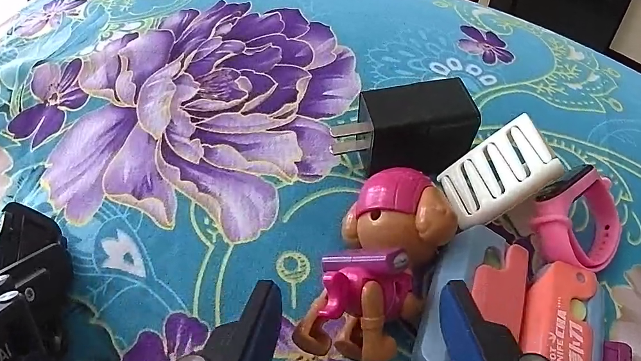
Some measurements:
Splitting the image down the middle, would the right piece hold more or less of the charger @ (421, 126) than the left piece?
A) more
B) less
A
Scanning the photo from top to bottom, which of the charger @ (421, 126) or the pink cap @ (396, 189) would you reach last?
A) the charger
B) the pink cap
B
